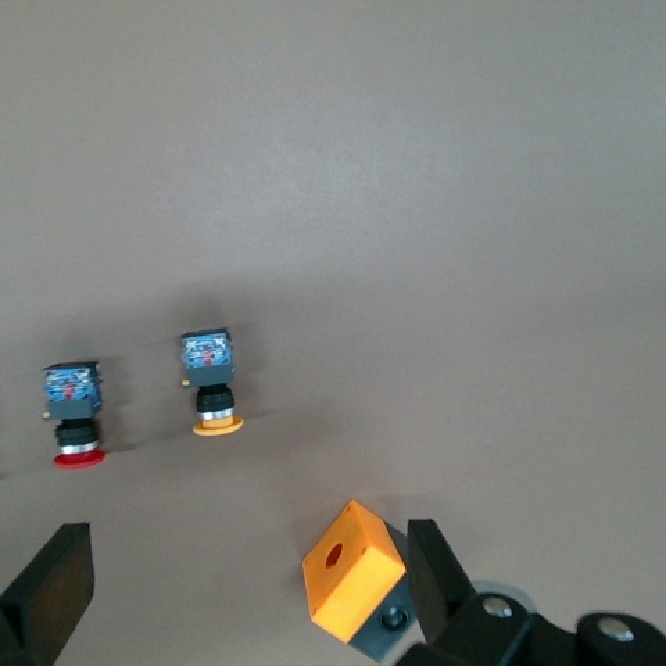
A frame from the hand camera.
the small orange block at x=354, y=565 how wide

0.090 meters

